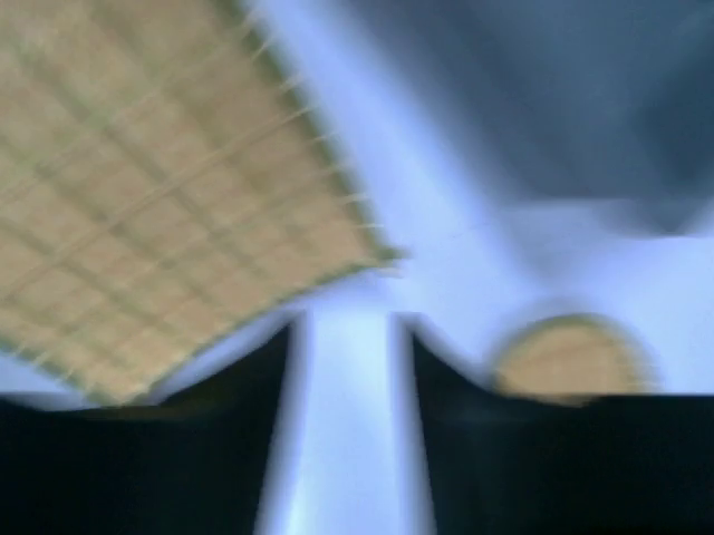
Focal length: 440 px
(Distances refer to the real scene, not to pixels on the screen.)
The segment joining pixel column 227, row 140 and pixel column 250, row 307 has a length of 116 millimetres.
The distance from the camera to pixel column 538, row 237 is 367 millimetres.
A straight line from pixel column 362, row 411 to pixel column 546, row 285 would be 186 millimetres long.
